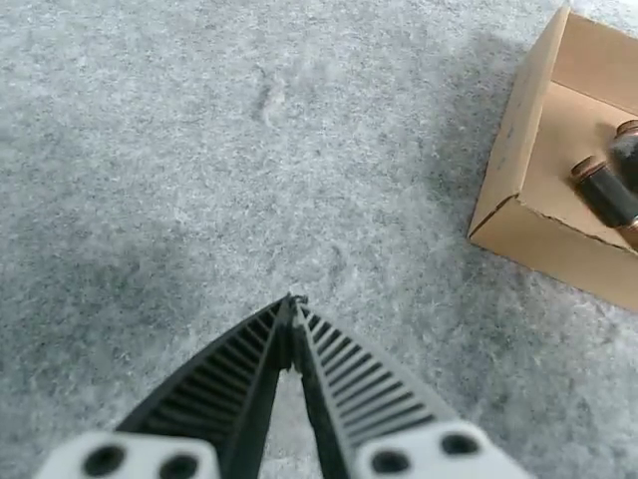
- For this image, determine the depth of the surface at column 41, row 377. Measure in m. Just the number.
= 0.190
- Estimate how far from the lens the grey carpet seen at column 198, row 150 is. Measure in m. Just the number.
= 0.244
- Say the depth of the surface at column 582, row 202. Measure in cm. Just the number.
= 26.0
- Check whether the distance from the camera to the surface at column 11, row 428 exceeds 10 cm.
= yes
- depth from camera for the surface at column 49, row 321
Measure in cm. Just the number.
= 20.0
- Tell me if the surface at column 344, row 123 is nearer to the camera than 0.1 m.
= no
